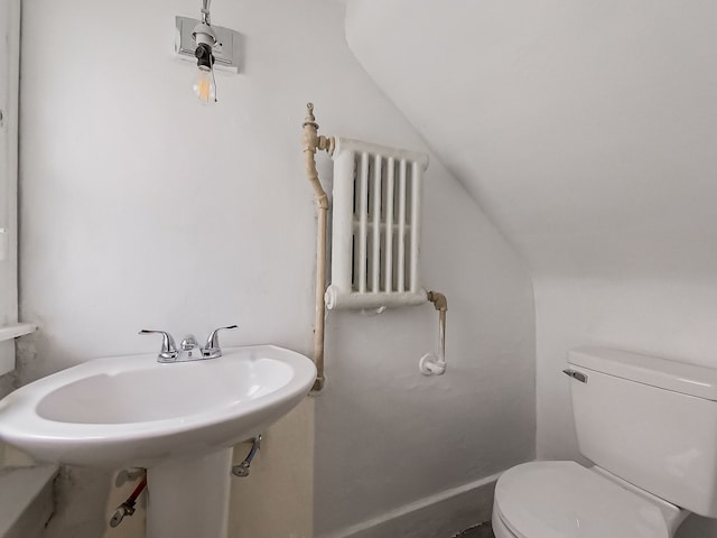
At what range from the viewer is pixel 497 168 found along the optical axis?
1188 mm

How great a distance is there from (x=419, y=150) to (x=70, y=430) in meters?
1.24

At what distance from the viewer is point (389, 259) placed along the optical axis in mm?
1091

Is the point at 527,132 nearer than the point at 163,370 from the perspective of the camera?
No

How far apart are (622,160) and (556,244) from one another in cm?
46

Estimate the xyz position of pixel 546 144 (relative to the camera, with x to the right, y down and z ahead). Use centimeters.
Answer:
(57, -38, 100)

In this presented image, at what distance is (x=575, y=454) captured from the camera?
1360 mm

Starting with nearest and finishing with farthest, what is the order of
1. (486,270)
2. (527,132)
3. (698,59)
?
1. (698,59)
2. (527,132)
3. (486,270)

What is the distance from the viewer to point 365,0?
1.02 meters

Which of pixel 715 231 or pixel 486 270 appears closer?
pixel 715 231

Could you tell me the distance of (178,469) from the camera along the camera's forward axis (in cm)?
67

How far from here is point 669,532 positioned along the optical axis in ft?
2.74

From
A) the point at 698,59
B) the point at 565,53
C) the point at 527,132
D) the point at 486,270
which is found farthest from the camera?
the point at 486,270

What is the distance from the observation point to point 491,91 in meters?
0.98

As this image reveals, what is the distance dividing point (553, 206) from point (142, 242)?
132cm

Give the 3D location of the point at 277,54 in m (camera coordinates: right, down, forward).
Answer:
(-0.26, -0.68, 1.05)

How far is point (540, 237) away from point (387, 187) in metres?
0.70

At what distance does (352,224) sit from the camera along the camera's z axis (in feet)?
3.40

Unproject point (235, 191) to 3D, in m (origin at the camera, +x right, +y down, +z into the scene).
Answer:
(-0.37, -0.23, 0.99)

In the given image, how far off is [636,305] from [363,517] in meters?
1.23

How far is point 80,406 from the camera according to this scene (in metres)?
0.69

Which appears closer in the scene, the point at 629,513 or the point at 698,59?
the point at 698,59

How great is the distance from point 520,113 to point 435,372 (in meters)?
0.90
